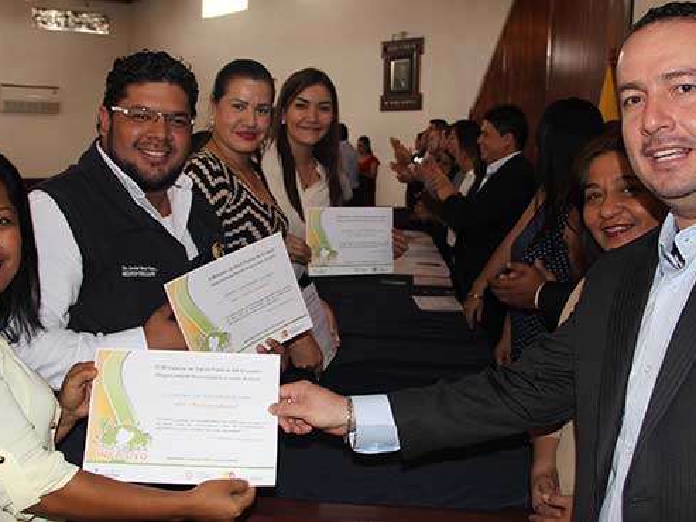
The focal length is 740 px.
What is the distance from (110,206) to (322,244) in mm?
1341

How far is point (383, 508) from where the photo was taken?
1505 mm

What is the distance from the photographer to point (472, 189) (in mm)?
5006

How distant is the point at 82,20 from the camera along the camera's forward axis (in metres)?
10.9

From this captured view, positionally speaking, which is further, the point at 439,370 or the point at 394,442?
the point at 439,370

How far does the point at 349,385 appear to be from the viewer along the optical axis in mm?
2180

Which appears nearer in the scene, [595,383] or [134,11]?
[595,383]

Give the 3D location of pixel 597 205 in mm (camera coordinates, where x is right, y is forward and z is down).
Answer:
(649, 1942, -145)

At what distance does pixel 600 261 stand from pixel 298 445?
0.85m

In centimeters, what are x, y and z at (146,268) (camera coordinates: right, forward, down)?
(-46, 170, 2)

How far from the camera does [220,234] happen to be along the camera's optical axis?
2151 millimetres

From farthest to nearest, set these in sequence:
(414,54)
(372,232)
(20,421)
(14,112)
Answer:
(14,112) > (414,54) > (372,232) > (20,421)

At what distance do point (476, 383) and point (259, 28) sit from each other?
11258 millimetres

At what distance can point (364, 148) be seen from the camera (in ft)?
34.1

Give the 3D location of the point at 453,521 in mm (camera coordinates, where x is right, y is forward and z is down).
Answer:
(209, 1468, 514)

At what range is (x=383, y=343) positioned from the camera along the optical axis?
263cm

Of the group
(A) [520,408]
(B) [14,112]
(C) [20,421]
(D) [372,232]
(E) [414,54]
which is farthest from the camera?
(B) [14,112]

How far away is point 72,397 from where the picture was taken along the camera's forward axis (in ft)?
4.75

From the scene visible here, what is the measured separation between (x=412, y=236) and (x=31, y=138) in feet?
33.1

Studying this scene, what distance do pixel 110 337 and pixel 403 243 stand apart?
1911 mm

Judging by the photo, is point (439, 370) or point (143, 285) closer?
point (143, 285)

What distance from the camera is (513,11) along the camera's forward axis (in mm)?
8273

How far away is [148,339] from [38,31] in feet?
44.4
